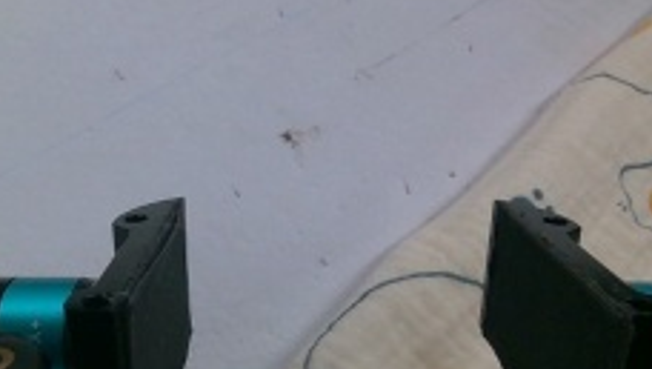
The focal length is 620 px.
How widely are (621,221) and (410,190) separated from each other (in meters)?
0.069

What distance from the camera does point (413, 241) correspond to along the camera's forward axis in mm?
176

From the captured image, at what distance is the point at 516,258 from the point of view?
3.84 inches

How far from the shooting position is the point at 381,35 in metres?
0.234

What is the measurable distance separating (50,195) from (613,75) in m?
0.199

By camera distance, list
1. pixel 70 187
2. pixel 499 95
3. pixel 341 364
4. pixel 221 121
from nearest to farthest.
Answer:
pixel 341 364
pixel 70 187
pixel 221 121
pixel 499 95

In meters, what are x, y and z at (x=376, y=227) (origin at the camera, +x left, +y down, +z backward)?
(-0.014, 0.012, -0.180)

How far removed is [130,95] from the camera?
0.189 metres

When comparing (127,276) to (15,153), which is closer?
(127,276)

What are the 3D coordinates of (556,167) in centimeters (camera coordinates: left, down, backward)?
(-7.4, -0.5, -20.8)

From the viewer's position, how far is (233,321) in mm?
152

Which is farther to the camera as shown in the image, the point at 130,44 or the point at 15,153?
the point at 130,44

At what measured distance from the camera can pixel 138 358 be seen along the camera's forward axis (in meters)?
0.072

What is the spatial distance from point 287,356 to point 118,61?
11.1 centimetres

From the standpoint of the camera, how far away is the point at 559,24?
0.879ft

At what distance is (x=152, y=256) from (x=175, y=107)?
0.116m

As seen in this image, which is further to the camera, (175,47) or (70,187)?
(175,47)

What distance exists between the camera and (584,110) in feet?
0.735

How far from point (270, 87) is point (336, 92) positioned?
2.2 cm

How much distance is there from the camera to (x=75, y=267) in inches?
5.93

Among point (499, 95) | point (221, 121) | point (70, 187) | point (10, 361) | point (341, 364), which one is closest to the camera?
point (10, 361)

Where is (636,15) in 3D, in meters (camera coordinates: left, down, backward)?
(-0.135, -0.074, -0.286)

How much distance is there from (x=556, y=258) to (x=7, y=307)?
0.238 feet
